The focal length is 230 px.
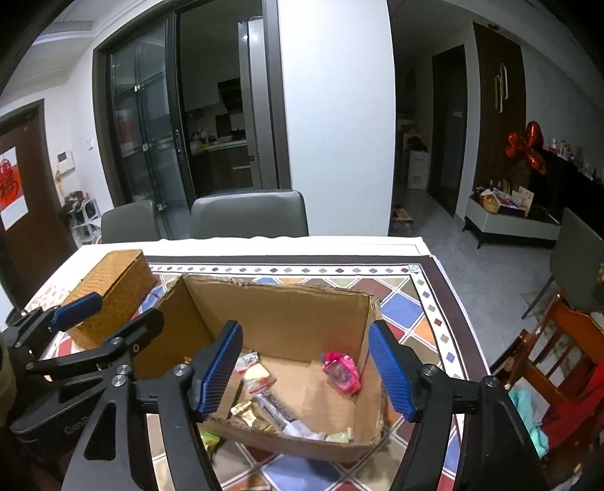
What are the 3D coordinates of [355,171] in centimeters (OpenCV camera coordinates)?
(27.9, -49.8, 122.0)

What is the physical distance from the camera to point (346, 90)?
959 millimetres

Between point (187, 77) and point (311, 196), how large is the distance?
3274mm

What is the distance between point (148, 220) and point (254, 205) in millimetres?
488

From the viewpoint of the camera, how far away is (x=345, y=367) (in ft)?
0.82

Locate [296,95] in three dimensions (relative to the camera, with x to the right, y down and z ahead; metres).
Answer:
(-0.047, -0.859, 0.998)

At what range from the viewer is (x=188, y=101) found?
8.771 feet

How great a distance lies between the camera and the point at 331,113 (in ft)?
3.42

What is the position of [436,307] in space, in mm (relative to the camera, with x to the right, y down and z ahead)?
(245, 88, 380)

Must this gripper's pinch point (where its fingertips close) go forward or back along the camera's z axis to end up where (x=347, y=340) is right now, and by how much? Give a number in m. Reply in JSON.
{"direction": "forward", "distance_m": 0.134}

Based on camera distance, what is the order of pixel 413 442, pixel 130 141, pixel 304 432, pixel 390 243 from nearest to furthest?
pixel 413 442
pixel 304 432
pixel 390 243
pixel 130 141

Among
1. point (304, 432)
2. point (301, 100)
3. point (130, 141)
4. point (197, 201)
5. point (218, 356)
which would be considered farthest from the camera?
point (130, 141)

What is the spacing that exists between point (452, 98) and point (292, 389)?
3.17m

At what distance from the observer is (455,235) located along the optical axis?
1.99m

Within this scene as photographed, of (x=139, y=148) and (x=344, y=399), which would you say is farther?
(x=139, y=148)

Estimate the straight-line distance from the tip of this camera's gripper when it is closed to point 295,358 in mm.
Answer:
208

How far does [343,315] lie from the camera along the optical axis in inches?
9.49

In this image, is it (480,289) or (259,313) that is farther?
(480,289)

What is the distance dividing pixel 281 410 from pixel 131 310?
392mm

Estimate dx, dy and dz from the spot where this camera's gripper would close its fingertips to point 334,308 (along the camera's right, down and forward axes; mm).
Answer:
(29, 13, 108)

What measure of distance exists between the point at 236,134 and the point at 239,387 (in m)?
3.70

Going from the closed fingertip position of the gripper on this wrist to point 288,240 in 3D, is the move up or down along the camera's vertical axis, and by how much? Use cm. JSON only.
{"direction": "up", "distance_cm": 9.0}

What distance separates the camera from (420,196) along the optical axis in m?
2.89

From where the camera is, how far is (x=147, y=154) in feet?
4.27

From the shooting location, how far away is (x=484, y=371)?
0.25 meters

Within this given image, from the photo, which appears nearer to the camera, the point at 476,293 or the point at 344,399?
the point at 344,399

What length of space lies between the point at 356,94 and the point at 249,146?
0.80 metres
